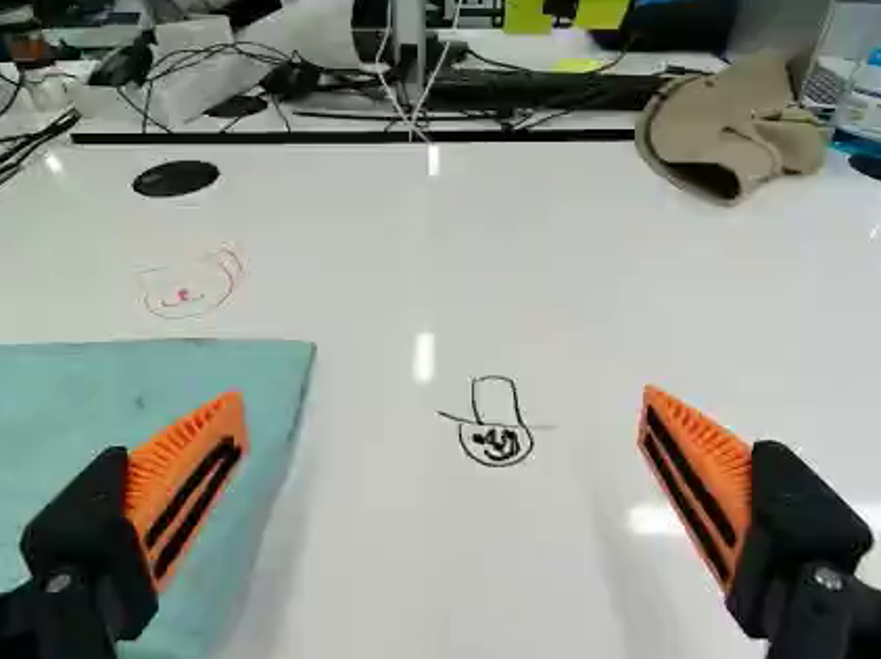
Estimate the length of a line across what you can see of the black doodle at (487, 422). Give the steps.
Real size ≈ 4.0 cm
Edges: (458, 432), (520, 412)
Apparent size = √((520 − 458)² + (432 − 412)²) = 65 px
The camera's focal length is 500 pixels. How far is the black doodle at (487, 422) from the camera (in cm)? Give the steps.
Distance = focal length × real size ÷ apparent size = 500 × 4.0 ÷ 65 = 30.8 cm
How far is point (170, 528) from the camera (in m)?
0.13
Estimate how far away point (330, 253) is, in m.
0.43
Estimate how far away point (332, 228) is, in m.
0.47
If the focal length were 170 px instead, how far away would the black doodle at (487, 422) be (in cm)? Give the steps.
Distance = focal length × real size ÷ apparent size = 170 × 4.0 ÷ 65 = 10.5 cm
